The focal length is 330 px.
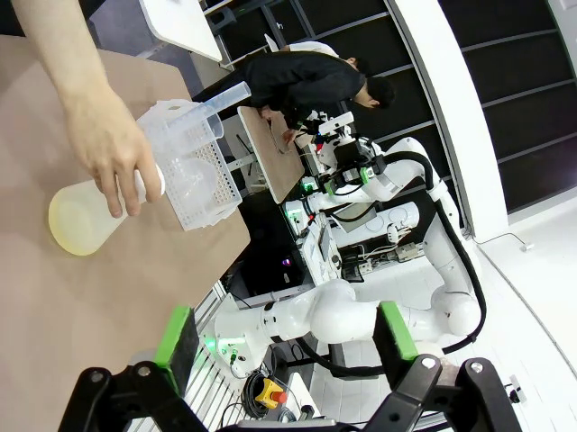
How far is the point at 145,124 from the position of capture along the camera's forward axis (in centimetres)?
62.6

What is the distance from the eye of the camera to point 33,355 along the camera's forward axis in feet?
0.914

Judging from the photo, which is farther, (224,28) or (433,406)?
(224,28)

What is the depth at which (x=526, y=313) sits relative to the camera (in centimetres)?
256.5

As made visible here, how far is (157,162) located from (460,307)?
75.8cm

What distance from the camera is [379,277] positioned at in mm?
4822

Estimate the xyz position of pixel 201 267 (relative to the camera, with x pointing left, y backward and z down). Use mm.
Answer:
(191, -707, 103)

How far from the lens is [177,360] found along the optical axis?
0.112 m

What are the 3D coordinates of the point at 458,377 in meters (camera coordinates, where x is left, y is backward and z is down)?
(-0.058, -0.092, 0.053)

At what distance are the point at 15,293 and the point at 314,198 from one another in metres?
1.765

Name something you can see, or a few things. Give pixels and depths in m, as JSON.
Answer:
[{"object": "flask", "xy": [84, 219], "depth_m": 0.424}]

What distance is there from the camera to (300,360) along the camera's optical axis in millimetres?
2879

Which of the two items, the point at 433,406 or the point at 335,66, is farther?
the point at 335,66

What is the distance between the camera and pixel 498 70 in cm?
362.1

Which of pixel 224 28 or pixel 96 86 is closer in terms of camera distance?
pixel 96 86

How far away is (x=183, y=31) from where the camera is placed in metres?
1.041

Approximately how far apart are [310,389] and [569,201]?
4.781 m

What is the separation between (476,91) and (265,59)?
357.2cm
